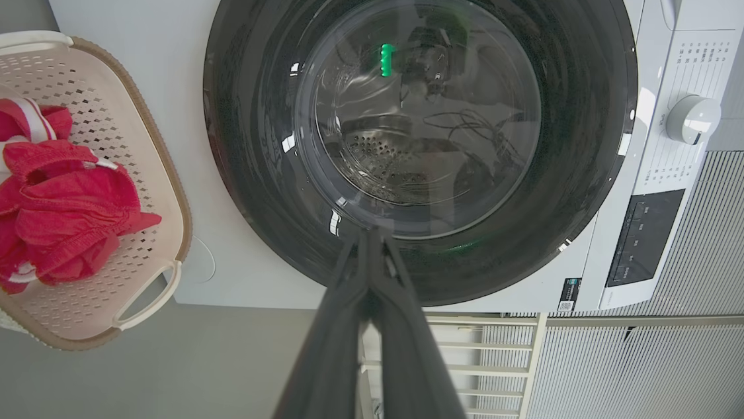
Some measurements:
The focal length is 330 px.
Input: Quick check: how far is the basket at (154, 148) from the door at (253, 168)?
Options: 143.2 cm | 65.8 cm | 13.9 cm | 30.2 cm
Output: 13.9 cm
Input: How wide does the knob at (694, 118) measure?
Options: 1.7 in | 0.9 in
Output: 1.7 in
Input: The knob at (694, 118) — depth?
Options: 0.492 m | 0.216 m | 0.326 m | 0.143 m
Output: 0.326 m
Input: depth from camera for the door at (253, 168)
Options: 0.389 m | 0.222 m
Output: 0.389 m
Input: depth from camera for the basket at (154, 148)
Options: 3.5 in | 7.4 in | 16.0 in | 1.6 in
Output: 16.0 in
